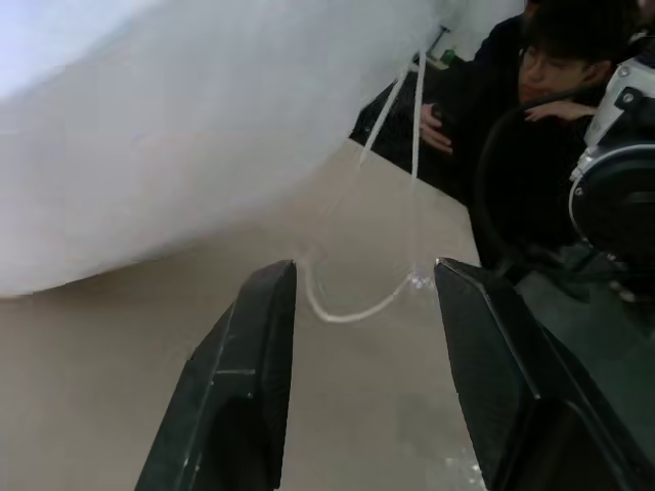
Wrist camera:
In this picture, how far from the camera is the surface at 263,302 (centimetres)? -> 7.5 cm
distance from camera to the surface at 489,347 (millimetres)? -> 68 mm
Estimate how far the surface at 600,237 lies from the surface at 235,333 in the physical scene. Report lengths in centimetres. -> 22.5 cm
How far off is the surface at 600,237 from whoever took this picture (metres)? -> 0.220 m
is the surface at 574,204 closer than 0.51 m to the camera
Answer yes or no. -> yes
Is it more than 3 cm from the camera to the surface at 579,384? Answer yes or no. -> yes
